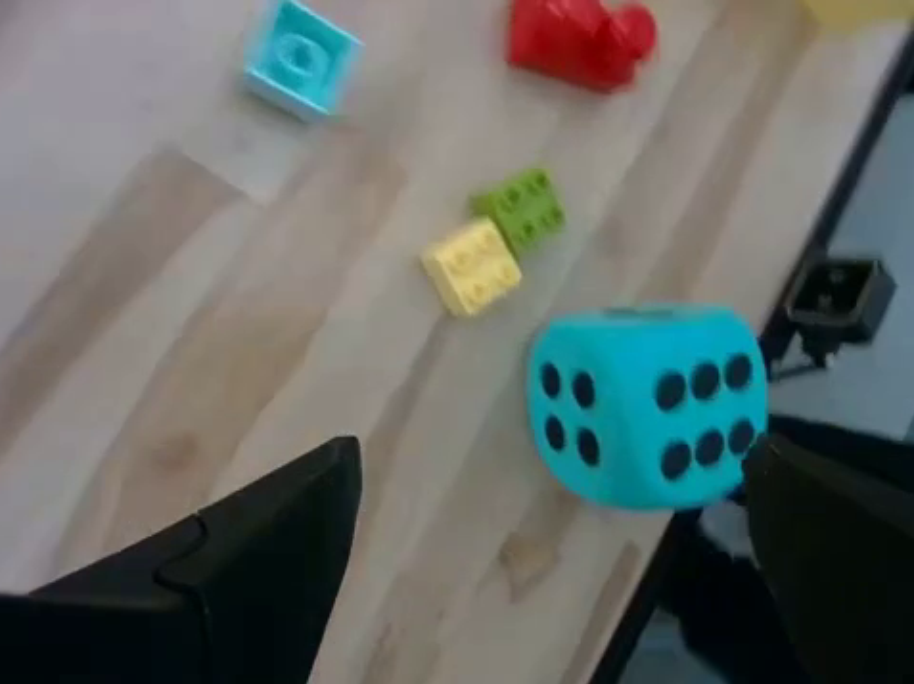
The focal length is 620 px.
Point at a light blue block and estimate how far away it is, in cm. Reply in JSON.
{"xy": [623, 363], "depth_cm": 24.3}
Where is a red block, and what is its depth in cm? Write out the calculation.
Pixel: (585, 45)
Opposite edges: (511, 37), (652, 51)
Size in pixels = √((652 − 511)² + (51 − 37)²) = 142 px
True size ≈ 6.3 cm
Distance = focal length × true size ÷ size in pixels = 620 × 6.3 ÷ 142 = 27.5 cm
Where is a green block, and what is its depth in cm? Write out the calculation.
Pixel: (520, 204)
Opposite edges: (505, 182), (535, 242)
Size in pixels = √((535 − 505)² + (242 − 182)²) = 67 px
True size ≈ 2.9 cm
Distance = focal length × true size ÷ size in pixels = 620 × 2.9 ÷ 67 = 26.8 cm
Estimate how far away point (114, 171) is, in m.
0.220
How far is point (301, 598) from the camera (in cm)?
8.3
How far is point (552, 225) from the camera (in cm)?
28.0
